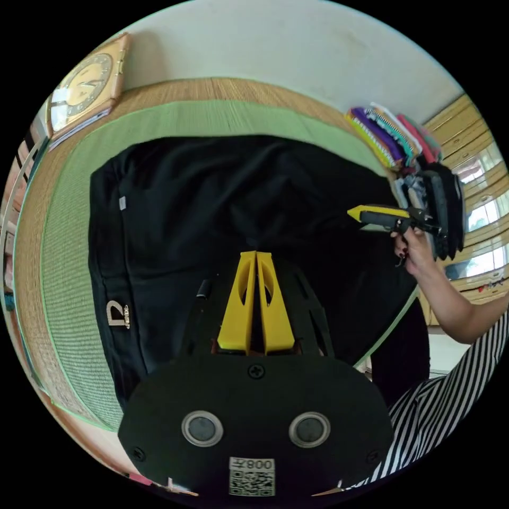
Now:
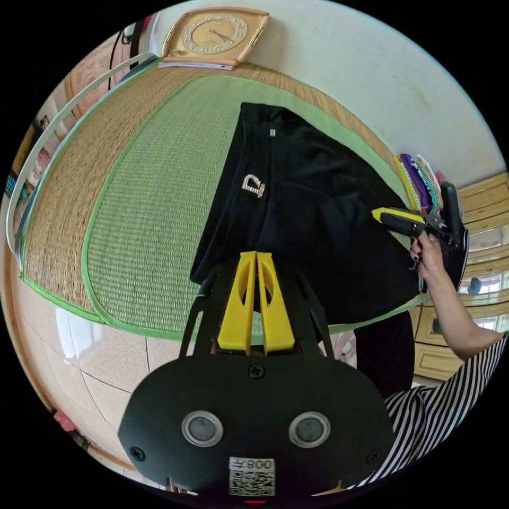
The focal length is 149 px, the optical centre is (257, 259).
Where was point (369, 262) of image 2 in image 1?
[331, 312]
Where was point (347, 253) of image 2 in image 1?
hidden
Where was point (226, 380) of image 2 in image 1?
on the gripper
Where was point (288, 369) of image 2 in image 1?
on the gripper
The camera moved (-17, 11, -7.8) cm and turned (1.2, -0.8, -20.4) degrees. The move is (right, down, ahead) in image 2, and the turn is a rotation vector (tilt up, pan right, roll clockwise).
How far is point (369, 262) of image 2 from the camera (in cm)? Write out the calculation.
Match in image 1: (331, 312)
Lens distortion: too large to triangulate
Depth ≈ 27.5 cm
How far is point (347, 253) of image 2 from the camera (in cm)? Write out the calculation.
Match in image 1: hidden, so can't triangulate
Depth ≈ 25.2 cm
